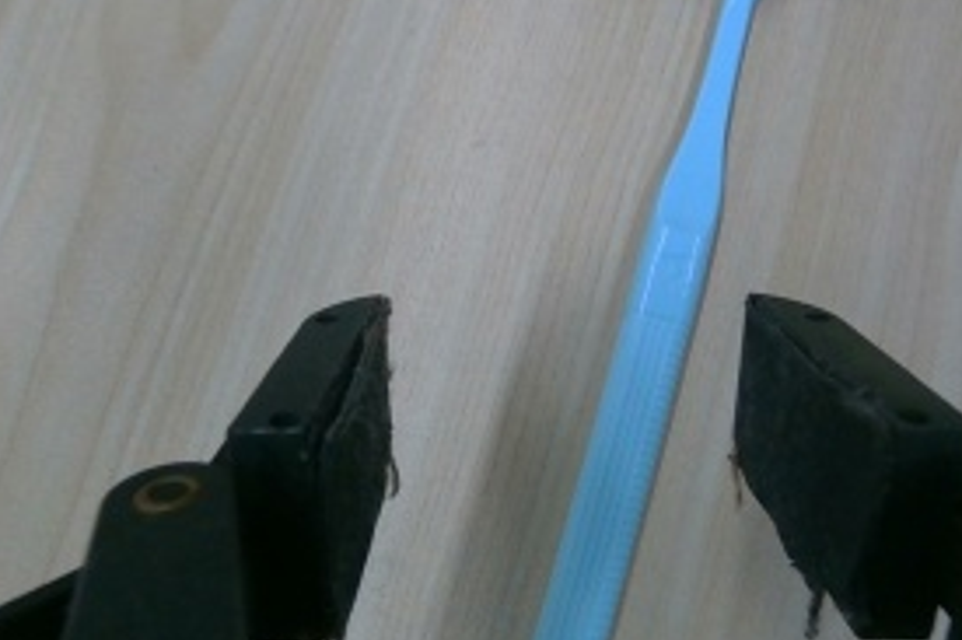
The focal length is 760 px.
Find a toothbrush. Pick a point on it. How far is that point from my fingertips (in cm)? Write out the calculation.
Where the fingertips would meet: pixel (572, 348), depth ≈ 11.4 cm
Toothbrush: pixel (624, 456), depth ≈ 14.4 cm
Forward = object depth - fingertip depth = 14.4 - 11.4 = 3.0 cm
Right of the fingertips ≈ 1.3 cm
Down from the fingertips ≈ 2.3 cm
Straight-line distance = sqrt(forward^2 + right^2 + down^2) = sqrt(3.0^2 + 1.3^2 + 2.3^2) = 4.0 cm
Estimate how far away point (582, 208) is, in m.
0.154
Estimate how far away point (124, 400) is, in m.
0.156
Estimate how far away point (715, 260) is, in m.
0.150
